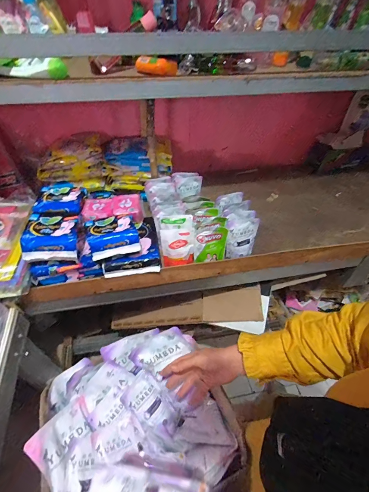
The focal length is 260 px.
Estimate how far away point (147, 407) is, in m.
0.58
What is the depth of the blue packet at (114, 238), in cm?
66.0
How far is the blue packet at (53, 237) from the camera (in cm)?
65.1
